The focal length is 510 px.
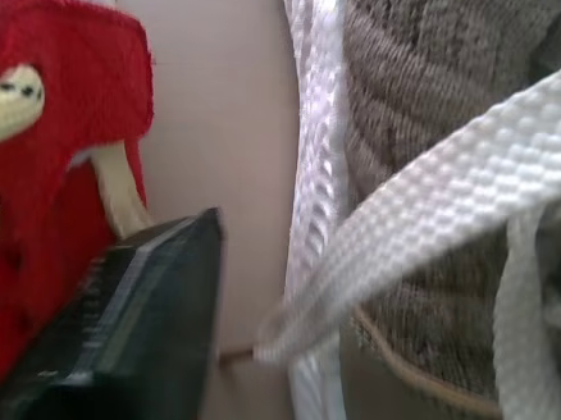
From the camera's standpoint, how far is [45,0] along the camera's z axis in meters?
0.071

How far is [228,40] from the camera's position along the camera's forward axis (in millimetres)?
125

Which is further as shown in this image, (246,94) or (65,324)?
(246,94)

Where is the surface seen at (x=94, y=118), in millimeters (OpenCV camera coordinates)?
(-30, -15, 85)

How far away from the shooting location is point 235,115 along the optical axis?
12.2 cm

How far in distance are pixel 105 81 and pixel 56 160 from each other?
0.017m

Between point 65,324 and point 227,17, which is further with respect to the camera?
point 227,17

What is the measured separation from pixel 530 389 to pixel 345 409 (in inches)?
2.15

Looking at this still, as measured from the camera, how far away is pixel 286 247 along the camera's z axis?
0.388 ft

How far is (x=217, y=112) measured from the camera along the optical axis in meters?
0.122

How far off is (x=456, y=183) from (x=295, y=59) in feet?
0.249

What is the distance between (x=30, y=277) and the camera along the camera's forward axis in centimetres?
7.5

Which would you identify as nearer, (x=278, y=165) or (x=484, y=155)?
(x=484, y=155)

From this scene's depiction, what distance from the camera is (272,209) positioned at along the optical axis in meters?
0.120

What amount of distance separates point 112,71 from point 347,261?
0.166 ft

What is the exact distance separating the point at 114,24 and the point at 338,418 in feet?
0.293

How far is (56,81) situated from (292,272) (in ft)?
0.201

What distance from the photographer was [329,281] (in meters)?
0.080

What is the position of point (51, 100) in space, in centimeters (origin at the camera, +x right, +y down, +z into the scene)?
(-3.2, -1.6, 7.4)

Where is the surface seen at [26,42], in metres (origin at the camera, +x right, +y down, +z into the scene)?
(-0.034, -0.022, 0.069)

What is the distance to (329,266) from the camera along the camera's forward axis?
8.0 cm
